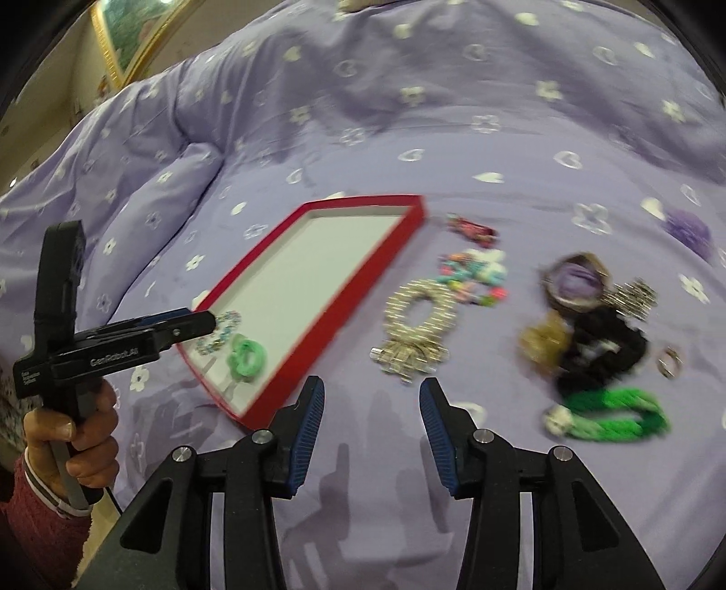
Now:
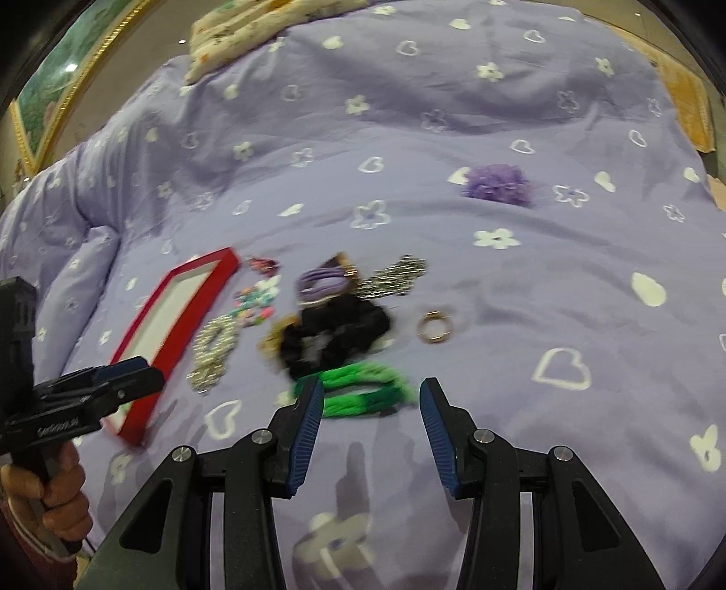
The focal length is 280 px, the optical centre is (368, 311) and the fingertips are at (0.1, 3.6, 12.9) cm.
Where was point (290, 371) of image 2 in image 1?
[558, 380]
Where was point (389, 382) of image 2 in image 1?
[654, 412]
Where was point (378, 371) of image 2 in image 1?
[650, 400]
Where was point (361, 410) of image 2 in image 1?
[635, 437]
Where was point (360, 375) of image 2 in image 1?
[635, 400]
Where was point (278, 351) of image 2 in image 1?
[553, 355]
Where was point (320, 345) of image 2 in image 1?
[589, 356]
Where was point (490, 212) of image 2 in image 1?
[686, 257]
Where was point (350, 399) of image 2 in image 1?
[628, 424]
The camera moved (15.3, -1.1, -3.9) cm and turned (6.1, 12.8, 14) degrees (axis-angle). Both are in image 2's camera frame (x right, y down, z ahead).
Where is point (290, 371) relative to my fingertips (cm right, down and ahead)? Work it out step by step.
In image 1: (558, 380)
Lens distortion: too large to triangulate
Depth ≈ 19.6 cm
Right of the camera ≈ -5.7 cm
Down from the camera ≈ 4.4 cm
Offset = (right, down, depth) - fingertips = (-5.7, 4.4, 19.6) - (0.1, 3.6, 12.9) = (-5.8, 0.8, 6.7) cm
Between the fingers? no
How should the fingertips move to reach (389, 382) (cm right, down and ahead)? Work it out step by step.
In image 1: (654, 412)
Lens distortion: too large to triangulate
Depth ≈ 17.1 cm
Right of the camera ≈ 1.3 cm
Down from the camera ≈ 4.5 cm
Offset = (right, down, depth) - fingertips = (1.3, 4.5, 17.1) - (0.1, 3.6, 12.9) = (1.2, 0.9, 4.2) cm
Between the fingers? no
